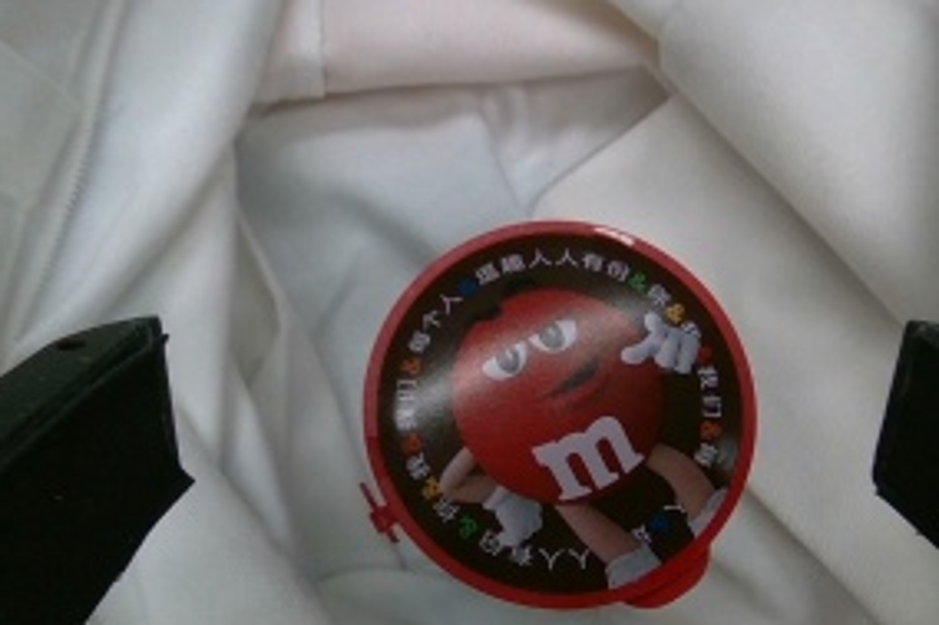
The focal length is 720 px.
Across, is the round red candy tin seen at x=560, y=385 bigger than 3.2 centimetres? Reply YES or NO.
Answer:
YES
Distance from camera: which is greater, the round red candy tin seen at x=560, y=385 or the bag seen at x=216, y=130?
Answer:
Between the round red candy tin seen at x=560, y=385 and the bag seen at x=216, y=130, the more distant from the lens is the bag.
